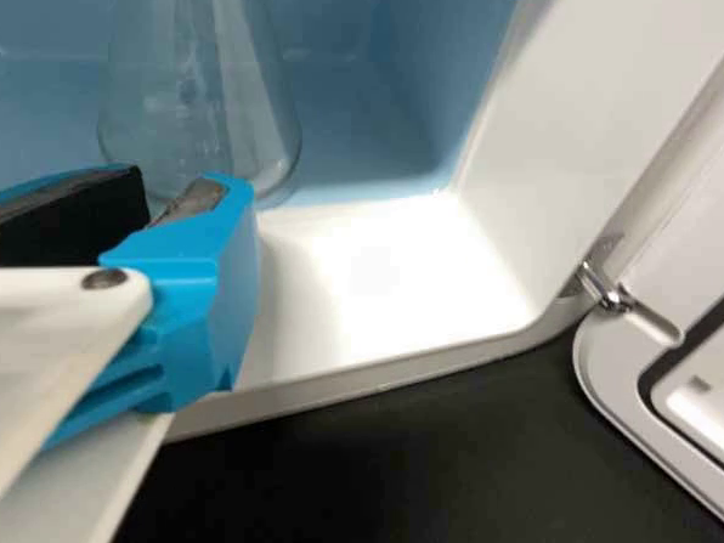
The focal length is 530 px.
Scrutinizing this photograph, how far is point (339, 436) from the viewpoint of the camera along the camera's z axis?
0.631ft

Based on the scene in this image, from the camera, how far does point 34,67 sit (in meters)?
0.257

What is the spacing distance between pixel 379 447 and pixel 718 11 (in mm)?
163

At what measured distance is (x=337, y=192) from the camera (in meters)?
0.242

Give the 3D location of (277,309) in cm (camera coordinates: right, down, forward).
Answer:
(-3.1, 1.4, 19.5)

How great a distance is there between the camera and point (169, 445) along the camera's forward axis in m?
0.182

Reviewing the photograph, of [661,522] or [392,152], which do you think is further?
[392,152]

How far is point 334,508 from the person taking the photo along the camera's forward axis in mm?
176

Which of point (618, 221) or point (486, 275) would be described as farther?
point (486, 275)

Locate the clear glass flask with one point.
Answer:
(199, 94)

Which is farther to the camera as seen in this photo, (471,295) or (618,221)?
(471,295)

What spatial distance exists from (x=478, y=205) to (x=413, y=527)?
0.133 m

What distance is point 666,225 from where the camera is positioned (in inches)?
6.56

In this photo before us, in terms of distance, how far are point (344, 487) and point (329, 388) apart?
0.034 metres

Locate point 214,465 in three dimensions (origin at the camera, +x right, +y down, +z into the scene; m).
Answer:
(-0.050, 0.065, 0.179)

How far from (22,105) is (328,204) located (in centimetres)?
14.4

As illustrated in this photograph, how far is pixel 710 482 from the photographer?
19.2cm

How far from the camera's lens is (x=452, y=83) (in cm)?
23.7
